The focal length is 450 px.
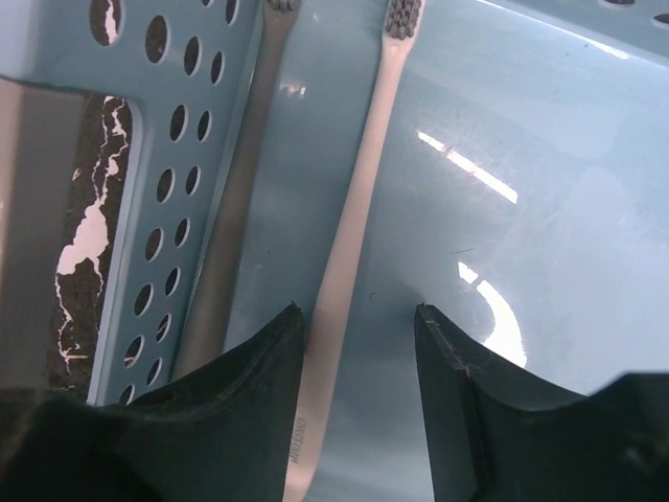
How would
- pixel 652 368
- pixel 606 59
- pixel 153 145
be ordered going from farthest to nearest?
pixel 652 368
pixel 606 59
pixel 153 145

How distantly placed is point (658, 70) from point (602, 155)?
2.8 cm

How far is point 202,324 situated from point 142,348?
1.15 inches

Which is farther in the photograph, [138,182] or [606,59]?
[606,59]

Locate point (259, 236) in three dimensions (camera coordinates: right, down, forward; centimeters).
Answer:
(-2.4, -0.4, 14.8)

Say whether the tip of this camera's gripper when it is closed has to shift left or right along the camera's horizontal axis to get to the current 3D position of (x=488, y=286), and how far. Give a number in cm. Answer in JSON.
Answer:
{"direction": "right", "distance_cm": 4.9}

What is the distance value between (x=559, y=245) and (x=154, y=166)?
0.396ft

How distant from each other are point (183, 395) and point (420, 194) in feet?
0.304

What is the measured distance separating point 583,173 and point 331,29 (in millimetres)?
88

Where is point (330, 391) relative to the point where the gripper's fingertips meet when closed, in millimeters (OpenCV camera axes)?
(-4, 30, 10)

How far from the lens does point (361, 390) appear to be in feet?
0.521

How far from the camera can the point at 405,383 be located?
0.157 meters

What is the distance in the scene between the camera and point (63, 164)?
2.84 inches

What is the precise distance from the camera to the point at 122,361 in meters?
0.114

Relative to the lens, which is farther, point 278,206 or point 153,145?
point 278,206

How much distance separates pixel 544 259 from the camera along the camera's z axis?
144 millimetres

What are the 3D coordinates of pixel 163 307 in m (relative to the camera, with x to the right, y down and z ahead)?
(-0.047, 0.016, 0.129)

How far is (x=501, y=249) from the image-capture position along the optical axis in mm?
144

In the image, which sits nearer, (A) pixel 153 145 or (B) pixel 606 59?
(A) pixel 153 145

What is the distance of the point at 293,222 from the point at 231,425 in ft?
0.277

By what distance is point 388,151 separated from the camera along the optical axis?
13.9cm

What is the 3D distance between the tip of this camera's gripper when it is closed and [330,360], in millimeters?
20

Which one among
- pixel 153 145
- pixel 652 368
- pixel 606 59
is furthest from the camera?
pixel 652 368

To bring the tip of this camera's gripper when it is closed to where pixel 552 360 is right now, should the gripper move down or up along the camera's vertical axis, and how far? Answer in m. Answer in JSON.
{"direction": "down", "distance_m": 0.019}

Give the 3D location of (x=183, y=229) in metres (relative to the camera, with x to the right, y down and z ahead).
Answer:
(-0.041, -0.006, 0.126)

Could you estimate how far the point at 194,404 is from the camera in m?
0.072

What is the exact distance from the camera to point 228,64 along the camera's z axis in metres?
0.120
